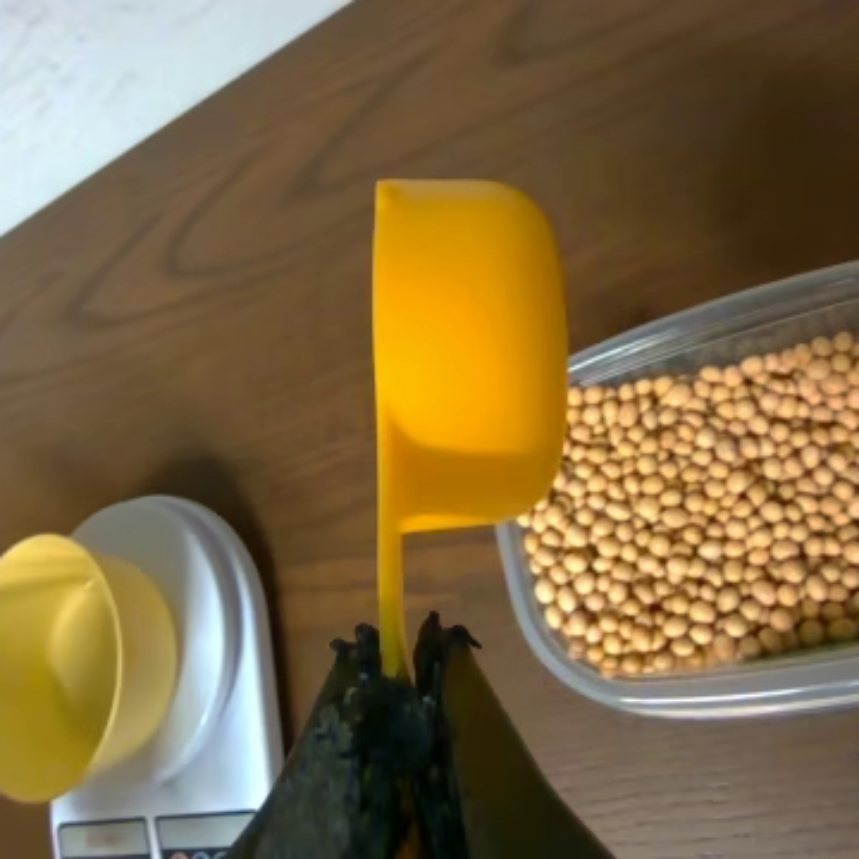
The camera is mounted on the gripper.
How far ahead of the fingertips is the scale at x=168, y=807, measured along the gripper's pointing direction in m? 0.190
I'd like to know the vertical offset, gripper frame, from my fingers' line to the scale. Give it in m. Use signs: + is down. +0.253
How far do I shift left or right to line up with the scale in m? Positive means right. -0.105
